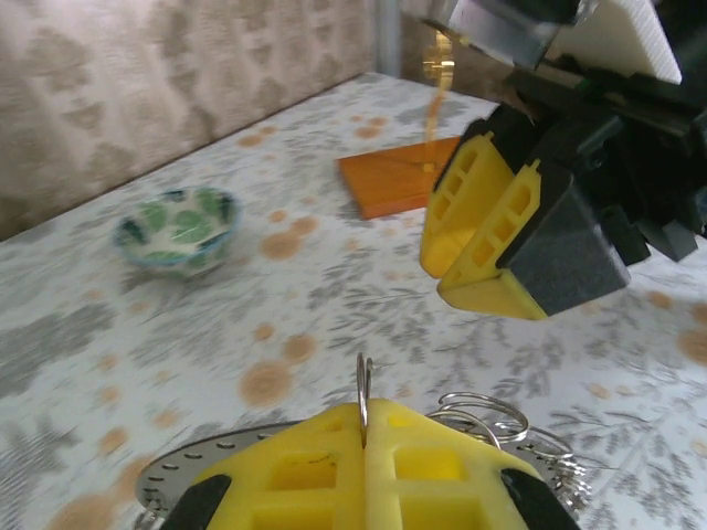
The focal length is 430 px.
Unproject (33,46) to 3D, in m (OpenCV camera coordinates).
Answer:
(-0.354, -0.239, 0.466)

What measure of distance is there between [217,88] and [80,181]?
0.775 ft

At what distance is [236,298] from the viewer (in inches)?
16.44

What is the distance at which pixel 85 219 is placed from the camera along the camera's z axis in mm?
531

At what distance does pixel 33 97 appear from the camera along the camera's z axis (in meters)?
0.485

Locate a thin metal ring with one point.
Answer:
[363, 381]

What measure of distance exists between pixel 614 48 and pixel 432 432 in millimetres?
134

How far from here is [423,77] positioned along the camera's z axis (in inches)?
33.83

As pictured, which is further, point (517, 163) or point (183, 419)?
point (183, 419)

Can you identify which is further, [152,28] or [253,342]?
[152,28]

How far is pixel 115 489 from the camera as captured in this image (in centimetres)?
29.1

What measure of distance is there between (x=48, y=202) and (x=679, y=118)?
2.098 ft

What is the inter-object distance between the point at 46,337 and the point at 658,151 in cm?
47.2

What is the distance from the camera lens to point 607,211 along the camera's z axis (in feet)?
0.489

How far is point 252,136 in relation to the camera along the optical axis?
67.6 centimetres

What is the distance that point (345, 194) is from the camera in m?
0.540

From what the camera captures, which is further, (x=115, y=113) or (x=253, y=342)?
(x=115, y=113)

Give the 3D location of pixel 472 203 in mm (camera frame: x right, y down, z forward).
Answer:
(49, -27, 185)
